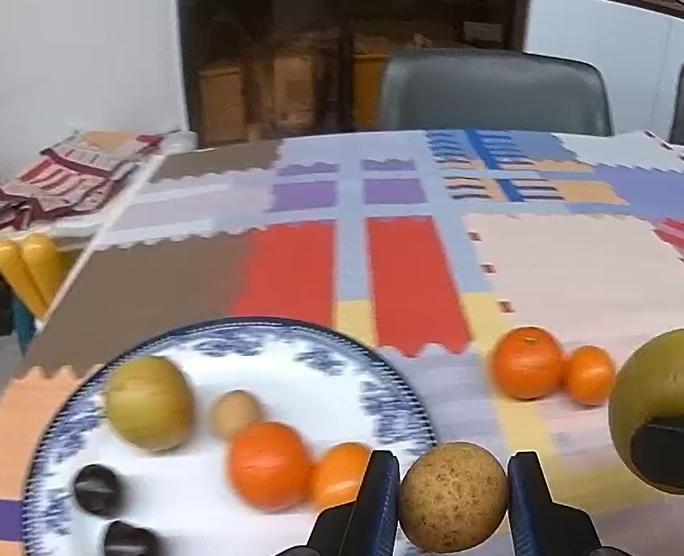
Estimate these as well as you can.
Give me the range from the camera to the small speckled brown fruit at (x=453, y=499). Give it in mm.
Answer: Its depth is about 102 millimetres.
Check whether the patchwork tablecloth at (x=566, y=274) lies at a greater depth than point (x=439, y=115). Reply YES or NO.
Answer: NO
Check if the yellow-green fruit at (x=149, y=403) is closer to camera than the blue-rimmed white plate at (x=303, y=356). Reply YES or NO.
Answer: YES
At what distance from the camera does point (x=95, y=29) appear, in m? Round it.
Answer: Its depth is about 1.35 metres.
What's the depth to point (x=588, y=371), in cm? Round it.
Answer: Roughly 24 centimetres.
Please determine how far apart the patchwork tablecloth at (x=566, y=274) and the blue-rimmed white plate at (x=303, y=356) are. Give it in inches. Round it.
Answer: Just about 8 inches.
